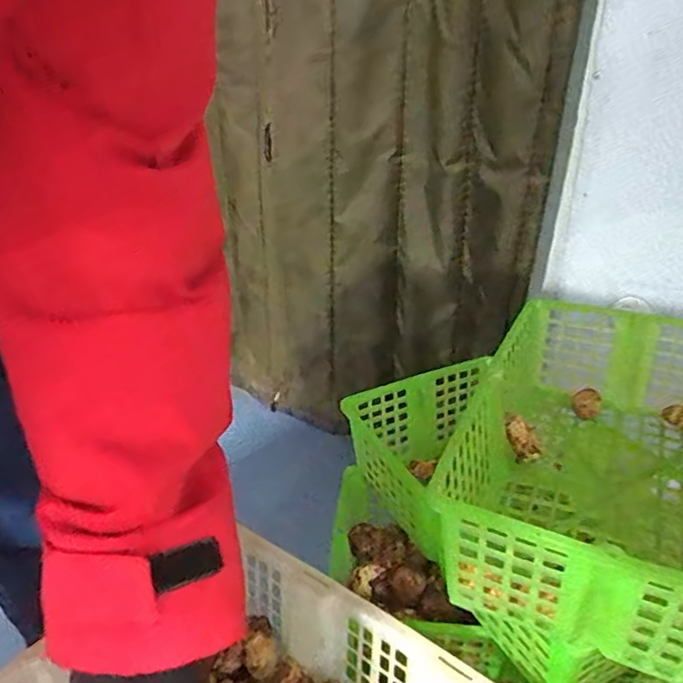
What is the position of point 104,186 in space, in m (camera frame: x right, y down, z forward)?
(-0.109, -0.071, 0.270)

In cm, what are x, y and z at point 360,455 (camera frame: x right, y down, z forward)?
(2.1, 12.7, 65.1)

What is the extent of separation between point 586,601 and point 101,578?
0.281m

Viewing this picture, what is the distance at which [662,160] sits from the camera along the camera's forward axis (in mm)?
946

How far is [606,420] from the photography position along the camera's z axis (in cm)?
61.6

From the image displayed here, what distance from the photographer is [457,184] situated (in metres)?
1.080

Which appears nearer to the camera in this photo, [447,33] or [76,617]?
[76,617]

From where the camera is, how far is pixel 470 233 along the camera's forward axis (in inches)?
43.93

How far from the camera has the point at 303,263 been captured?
4.246 feet

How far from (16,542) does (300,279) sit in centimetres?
89.0

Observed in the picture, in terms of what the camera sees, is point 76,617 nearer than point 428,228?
Yes

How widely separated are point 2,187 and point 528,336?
22.09 inches

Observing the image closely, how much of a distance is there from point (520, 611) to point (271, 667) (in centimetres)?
21.2

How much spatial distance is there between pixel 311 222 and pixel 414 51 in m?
0.388

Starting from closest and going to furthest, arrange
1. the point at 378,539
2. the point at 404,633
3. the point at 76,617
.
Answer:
the point at 76,617 < the point at 404,633 < the point at 378,539

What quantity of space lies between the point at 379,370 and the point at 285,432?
0.344 meters

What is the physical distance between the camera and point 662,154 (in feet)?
3.029

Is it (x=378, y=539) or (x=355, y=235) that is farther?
(x=355, y=235)

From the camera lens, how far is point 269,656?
1.575 ft

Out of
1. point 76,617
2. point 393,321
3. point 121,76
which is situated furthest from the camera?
point 393,321

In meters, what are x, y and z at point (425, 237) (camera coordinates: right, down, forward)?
(0.166, -0.206, 1.170)

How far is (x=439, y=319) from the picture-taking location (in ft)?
4.000

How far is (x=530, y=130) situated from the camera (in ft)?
3.108
